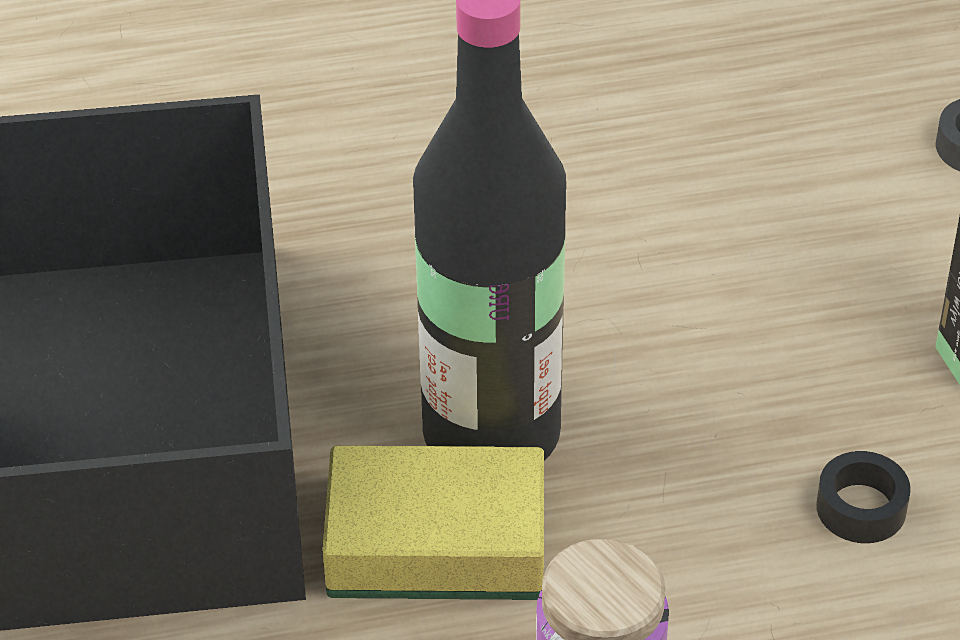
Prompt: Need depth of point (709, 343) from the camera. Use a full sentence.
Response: The estimated depth of point (709, 343) from the camera is 140 cm.

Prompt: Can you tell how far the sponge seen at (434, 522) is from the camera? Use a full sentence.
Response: From where the picture was taken, the sponge seen at (434, 522) is about 126 cm away.

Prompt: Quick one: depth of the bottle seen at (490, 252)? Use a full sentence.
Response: The range from the camera to the bottle seen at (490, 252) is 121 cm.

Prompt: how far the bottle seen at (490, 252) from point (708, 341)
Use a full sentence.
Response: The direct distance between the bottle seen at (490, 252) and point (708, 341) works out to 24 cm.

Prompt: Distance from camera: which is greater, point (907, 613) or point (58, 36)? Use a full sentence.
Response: Of point (907, 613) and point (58, 36), the one sitting further away is point (58, 36).

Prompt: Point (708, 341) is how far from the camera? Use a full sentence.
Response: Point (708, 341) sits 140 cm from the camera.

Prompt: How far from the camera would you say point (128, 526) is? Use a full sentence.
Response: In this image, the depth of point (128, 526) is roughly 122 cm.

